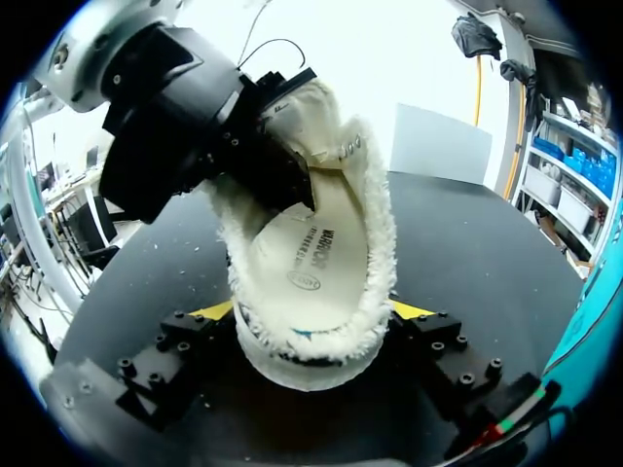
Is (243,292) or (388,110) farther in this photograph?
(388,110)

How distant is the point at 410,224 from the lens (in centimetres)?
20.7

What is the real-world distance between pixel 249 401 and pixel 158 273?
12.6 cm

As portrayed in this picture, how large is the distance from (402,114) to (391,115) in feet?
0.08

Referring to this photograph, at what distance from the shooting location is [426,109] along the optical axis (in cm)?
29.5

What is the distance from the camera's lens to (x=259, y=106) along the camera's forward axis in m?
0.10

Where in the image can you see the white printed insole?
(315, 258)

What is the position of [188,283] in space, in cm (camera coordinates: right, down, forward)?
(-9.2, 3.8, 12.7)

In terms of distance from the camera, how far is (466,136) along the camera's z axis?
31.9 cm

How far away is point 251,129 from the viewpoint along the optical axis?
0.355ft

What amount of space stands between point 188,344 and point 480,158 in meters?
0.58

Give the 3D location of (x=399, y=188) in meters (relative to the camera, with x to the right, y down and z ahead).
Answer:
(0.135, -0.069, 0.295)

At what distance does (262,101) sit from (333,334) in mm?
121

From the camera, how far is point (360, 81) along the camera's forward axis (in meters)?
0.36

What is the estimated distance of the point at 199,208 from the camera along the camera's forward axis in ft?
0.74

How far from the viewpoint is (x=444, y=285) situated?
131 mm

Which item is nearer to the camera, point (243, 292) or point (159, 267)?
point (243, 292)

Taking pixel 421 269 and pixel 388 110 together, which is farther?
pixel 388 110
